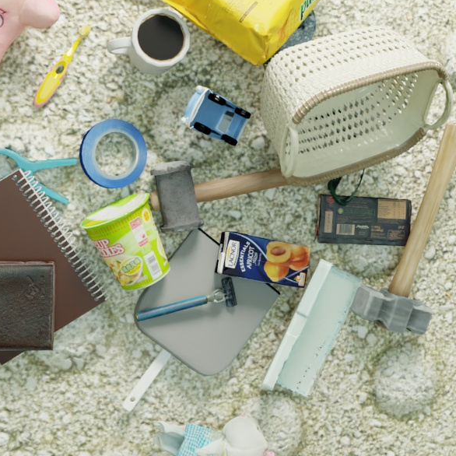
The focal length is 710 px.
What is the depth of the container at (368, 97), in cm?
96.5
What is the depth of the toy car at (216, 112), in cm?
96.6
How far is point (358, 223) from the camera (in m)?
1.07
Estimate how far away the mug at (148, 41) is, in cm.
95.6
